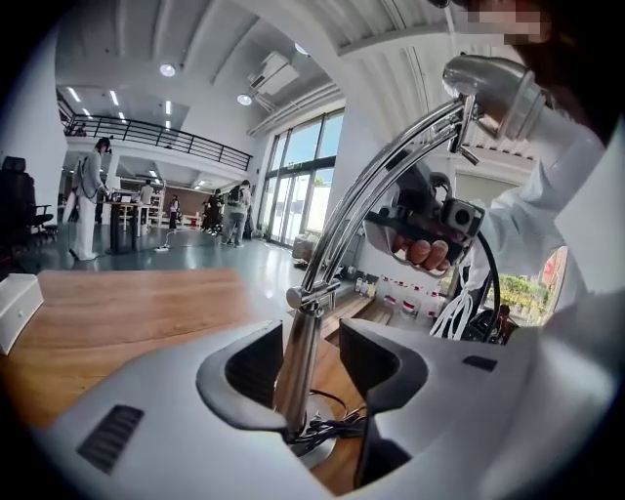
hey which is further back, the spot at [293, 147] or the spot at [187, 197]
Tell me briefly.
The spot at [187, 197], I'd say.
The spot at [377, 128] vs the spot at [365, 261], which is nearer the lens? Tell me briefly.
The spot at [377, 128] sits closer.
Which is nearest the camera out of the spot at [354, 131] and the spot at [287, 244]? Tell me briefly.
Going with the spot at [354, 131].
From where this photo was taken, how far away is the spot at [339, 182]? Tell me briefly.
Somewhere near 314 cm.
